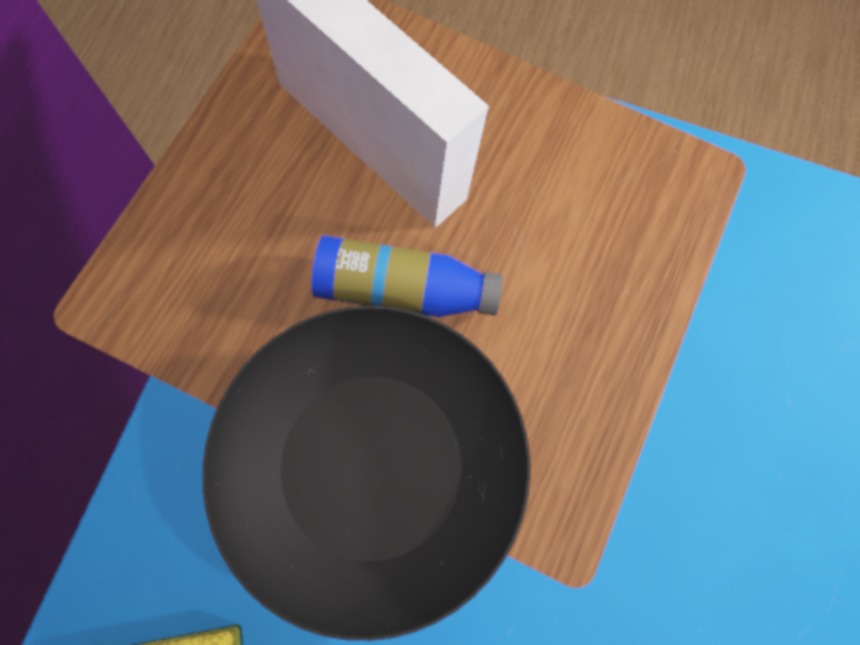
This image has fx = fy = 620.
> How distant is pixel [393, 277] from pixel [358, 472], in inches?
5.2
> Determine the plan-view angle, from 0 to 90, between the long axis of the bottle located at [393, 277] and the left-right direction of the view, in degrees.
9
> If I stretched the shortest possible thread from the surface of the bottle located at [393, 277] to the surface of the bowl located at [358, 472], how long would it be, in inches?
0.6
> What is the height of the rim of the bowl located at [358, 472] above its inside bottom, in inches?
1.8
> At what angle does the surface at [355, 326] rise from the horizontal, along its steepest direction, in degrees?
59
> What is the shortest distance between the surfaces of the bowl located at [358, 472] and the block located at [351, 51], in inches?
3.4
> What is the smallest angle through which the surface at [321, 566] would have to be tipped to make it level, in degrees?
36
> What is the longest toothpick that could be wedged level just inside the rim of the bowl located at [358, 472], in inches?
7.6
